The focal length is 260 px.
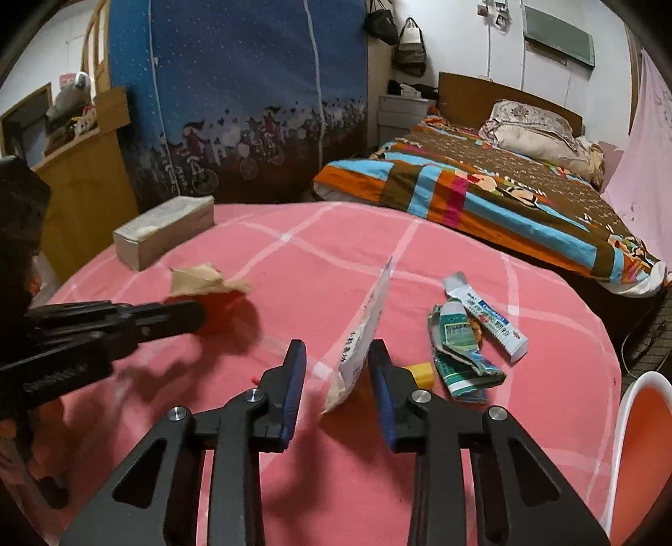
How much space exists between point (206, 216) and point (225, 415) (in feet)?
0.951

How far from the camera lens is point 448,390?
4.75 inches

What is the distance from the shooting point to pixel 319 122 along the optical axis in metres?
1.108

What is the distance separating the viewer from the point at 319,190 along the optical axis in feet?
2.106

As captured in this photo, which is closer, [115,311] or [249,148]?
[115,311]

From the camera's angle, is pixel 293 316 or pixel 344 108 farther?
pixel 344 108

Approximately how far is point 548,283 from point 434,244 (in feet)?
0.410

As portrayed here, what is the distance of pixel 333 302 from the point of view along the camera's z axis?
181 mm

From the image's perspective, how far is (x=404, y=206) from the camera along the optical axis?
576 mm

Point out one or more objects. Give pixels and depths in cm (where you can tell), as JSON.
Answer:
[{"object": "bed", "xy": [483, 185], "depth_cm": 56.4}, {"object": "thick book-like block", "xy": [168, 231], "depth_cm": 24.5}, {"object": "yellow cap", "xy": [422, 372], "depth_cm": 11.4}, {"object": "wrapper", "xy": [202, 279], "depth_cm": 13.9}, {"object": "white plastic bag", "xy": [370, 328]}]

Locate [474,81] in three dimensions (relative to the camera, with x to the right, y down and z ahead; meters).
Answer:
(1.225, -1.729, 1.481)

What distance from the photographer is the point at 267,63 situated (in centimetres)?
70.2

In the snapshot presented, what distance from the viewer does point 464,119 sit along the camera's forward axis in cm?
173.7

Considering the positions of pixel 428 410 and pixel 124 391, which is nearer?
pixel 428 410

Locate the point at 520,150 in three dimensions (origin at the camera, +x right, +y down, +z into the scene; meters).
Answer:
(1.257, -0.877, 1.231)

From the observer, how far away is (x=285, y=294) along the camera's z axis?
0.188 metres

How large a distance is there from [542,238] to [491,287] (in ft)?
1.524

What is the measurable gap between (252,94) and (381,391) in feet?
3.330
